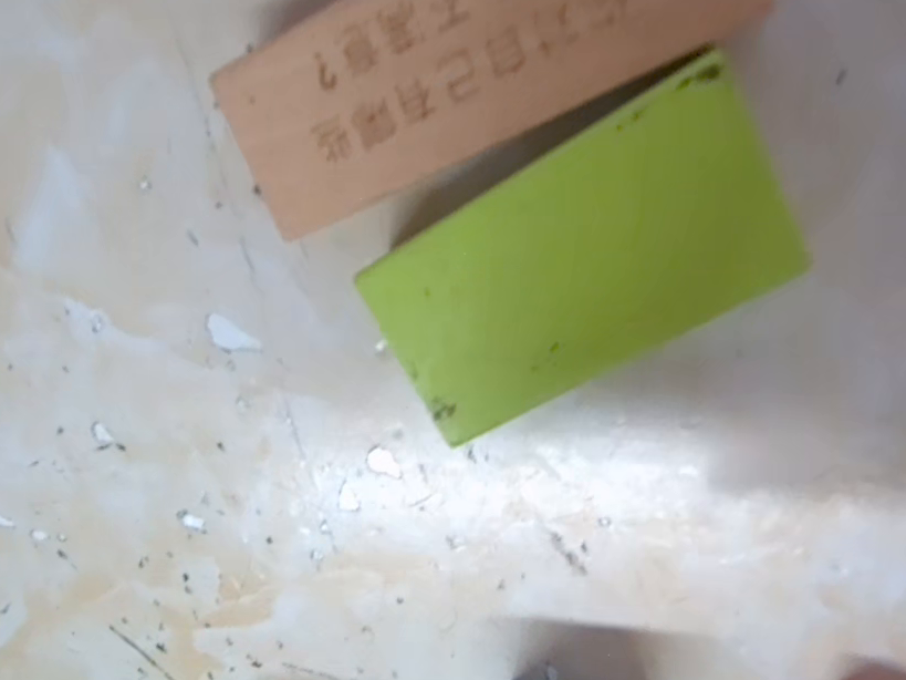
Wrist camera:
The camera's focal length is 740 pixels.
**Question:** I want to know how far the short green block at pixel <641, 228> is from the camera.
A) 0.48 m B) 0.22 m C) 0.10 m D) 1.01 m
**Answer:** C

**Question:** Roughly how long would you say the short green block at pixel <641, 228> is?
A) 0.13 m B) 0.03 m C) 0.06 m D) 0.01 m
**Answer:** C

